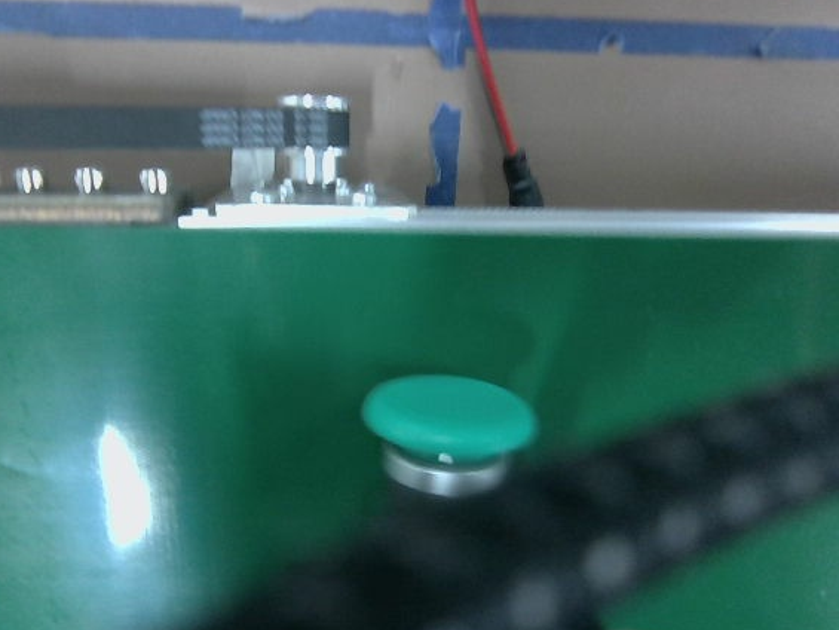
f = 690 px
<question>Are the gripper fingertips closer than 82 mm to the green button? (yes/no)</question>
<answer>Yes.</answer>
